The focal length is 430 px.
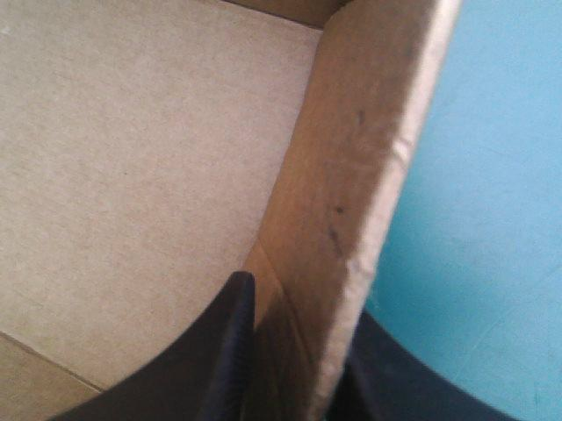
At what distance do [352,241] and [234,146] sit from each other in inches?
3.93

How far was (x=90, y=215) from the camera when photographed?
181mm

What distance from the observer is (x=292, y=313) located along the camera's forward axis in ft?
0.311

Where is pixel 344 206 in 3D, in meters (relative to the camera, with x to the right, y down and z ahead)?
(0.013, 0.003, 0.086)

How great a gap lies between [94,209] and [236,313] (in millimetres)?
111

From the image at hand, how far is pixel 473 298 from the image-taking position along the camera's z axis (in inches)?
6.28

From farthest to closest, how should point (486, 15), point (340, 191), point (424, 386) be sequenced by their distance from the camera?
point (486, 15), point (340, 191), point (424, 386)

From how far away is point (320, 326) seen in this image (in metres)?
0.079

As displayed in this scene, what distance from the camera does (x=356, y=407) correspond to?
0.067 meters

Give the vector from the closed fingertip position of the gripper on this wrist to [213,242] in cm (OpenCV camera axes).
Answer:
(-2.7, -1.2, 4.8)

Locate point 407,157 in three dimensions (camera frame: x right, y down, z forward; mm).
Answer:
(22, -6, 76)

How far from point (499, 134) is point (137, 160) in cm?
13.9

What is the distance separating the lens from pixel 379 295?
0.544 feet

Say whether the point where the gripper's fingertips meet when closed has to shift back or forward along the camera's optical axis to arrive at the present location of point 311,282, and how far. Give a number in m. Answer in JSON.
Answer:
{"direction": "back", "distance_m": 0.033}

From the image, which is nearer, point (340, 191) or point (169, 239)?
point (340, 191)

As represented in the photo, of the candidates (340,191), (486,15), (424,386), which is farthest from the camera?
(486,15)

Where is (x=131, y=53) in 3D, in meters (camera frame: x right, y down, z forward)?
(-0.061, -0.056, 0.178)

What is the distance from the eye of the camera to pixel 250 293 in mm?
106

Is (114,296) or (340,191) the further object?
(114,296)

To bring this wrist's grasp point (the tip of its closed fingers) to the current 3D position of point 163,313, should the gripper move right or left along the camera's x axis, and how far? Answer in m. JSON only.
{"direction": "left", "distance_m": 0.048}

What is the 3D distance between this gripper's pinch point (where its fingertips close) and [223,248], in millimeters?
53

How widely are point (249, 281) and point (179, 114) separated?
0.291 ft

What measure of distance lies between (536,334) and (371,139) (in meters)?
0.118

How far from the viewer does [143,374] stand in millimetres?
71

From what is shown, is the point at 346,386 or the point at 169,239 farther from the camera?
the point at 169,239

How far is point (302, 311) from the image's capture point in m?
0.090

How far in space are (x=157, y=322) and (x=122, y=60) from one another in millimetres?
107
